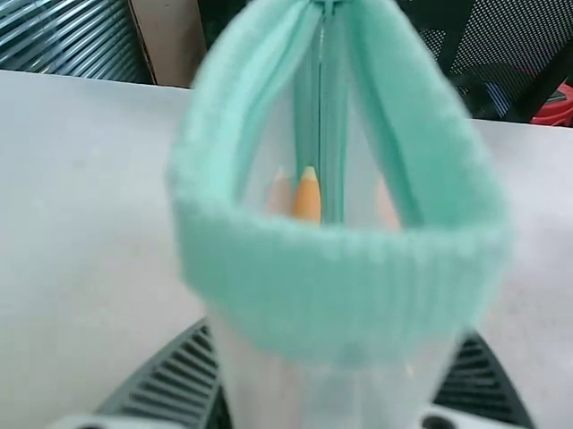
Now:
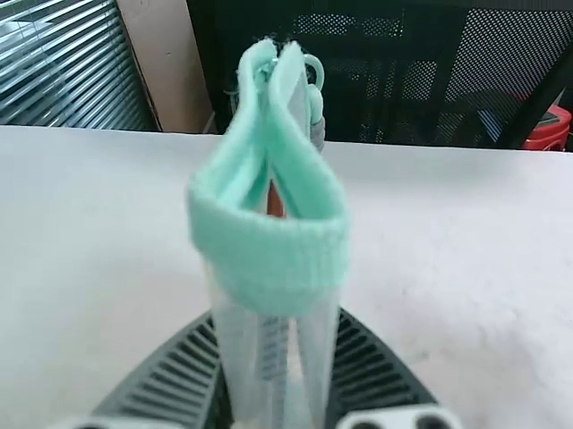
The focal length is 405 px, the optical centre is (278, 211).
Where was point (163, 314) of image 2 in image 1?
[154, 273]
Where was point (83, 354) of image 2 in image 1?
[71, 310]
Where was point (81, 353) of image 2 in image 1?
[69, 309]
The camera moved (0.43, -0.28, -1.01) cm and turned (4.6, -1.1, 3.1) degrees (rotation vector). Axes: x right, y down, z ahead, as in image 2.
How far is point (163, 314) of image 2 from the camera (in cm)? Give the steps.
Same point in image 1: (154, 273)
Lens distortion: small
Without the rotation = (154, 273) rotated by (-4.6, 1.1, -3.1) degrees = (165, 313)
Disparity in x = 165 - 163 = 2 px, too small to triangulate
Depth: about 27.6 cm
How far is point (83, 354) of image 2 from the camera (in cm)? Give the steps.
Same point in image 1: (71, 310)
Lens distortion: small
Without the rotation = (71, 310) rotated by (-4.6, 1.1, -3.1) degrees = (82, 355)
Disparity in x = 82 - 83 = -1 px, too small to triangulate
Depth: about 25.5 cm
